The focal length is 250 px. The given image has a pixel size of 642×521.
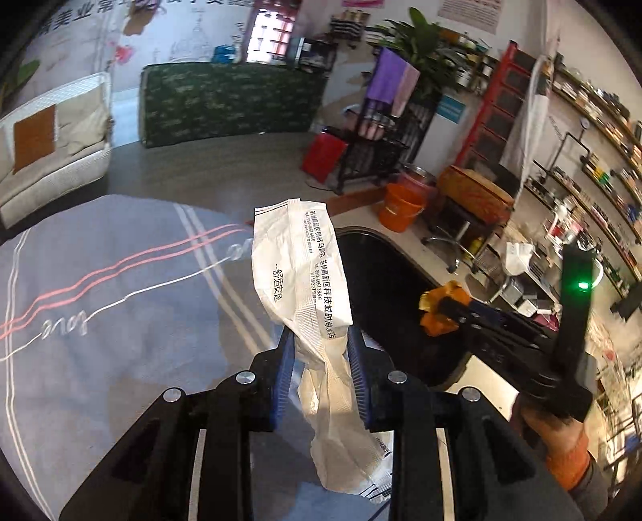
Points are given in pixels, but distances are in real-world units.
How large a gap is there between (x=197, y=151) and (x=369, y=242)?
1.74 meters

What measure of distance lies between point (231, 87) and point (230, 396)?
2311 mm

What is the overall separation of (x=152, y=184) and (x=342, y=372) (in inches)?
60.80

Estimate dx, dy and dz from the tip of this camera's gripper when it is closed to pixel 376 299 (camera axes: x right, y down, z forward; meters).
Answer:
(0.104, 0.022, 0.332)

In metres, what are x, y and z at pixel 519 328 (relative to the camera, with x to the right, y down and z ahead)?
(0.181, 0.054, 0.168)

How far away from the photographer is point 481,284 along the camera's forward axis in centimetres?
150.0

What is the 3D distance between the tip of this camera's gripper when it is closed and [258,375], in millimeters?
58

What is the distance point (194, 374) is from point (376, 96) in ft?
4.64

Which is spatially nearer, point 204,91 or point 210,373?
point 210,373

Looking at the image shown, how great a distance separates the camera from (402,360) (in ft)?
1.41

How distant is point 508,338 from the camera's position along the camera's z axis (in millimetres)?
129

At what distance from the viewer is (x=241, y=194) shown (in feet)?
4.13

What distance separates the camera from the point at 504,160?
129.2 cm

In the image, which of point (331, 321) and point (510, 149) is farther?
point (510, 149)

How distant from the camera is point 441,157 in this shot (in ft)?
5.92

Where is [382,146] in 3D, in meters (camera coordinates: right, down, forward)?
(0.446, -0.926, 1.648)

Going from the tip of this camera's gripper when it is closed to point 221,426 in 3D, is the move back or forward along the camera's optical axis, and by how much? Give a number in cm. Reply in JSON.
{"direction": "back", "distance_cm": 7.9}

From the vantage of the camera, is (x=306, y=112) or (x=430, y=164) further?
(x=306, y=112)

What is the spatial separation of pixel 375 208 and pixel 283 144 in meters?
1.01

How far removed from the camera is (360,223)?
1.59m

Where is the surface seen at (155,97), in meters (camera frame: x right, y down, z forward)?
(-1.261, -1.298, 1.191)

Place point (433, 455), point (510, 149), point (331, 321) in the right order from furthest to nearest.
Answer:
point (510, 149) > point (331, 321) > point (433, 455)

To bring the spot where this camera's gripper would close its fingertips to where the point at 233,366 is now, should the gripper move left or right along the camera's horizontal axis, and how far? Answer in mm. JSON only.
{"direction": "left", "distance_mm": 68}

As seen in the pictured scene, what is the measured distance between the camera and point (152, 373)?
14.5cm

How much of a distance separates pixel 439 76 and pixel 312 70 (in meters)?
1.40

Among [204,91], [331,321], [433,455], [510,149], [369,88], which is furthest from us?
[204,91]

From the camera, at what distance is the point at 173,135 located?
1515 mm
